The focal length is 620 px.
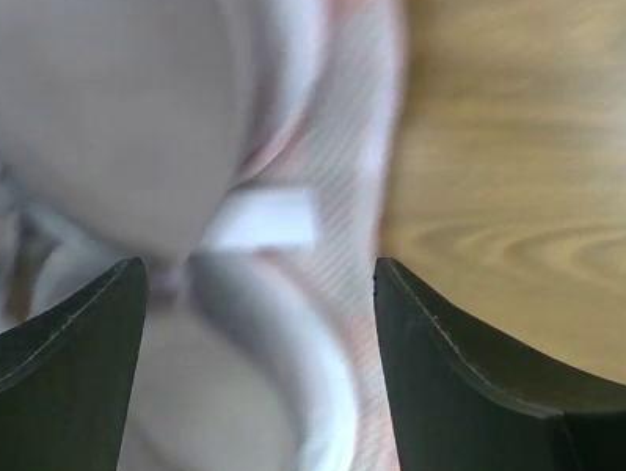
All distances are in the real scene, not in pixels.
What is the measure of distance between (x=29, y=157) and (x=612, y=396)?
0.188 meters

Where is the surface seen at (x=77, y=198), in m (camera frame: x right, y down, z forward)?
(-0.080, -0.012, 0.204)

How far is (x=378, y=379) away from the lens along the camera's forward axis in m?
0.227

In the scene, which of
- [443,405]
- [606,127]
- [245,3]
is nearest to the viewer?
[443,405]

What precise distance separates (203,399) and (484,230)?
4.46 inches

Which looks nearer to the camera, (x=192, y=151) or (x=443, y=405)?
(x=443, y=405)

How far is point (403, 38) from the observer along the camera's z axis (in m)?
0.186

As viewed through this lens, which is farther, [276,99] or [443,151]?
[443,151]

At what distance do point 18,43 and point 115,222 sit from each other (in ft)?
0.211

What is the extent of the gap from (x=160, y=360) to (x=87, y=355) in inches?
4.50

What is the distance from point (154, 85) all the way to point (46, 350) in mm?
105

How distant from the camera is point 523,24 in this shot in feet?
0.577

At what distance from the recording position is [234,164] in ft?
0.597

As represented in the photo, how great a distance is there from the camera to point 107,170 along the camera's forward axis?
194mm

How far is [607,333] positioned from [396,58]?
118 mm

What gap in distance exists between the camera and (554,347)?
0.724ft

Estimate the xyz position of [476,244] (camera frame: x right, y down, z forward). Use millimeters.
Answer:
(55, 3, 211)

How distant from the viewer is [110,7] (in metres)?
0.167

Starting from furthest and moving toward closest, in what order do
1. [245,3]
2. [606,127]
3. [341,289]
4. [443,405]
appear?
[341,289] > [606,127] > [245,3] > [443,405]

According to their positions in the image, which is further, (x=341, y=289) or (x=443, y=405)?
(x=341, y=289)

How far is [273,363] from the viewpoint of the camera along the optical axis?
22.2 centimetres

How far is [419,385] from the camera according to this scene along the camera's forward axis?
102mm

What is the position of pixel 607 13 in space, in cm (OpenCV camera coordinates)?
(8.1, -6.1, 16.9)
